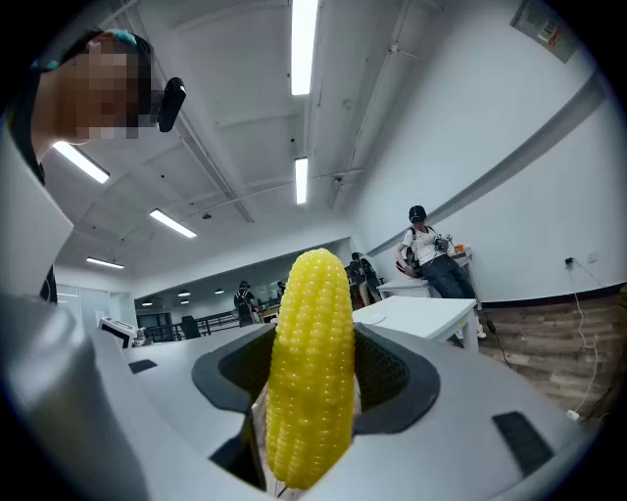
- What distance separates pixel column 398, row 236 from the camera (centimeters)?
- That's 267.7 centimeters.
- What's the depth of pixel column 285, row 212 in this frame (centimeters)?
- The camera is 427.1 centimeters from pixel column 285, row 212.
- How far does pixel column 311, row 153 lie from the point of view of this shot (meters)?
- About 2.326 meters from the camera.
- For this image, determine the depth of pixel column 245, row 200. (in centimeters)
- 317.2 centimeters or so.
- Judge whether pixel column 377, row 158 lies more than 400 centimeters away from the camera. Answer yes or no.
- no
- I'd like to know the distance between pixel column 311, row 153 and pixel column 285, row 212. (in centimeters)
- About 218.2 centimeters apart.
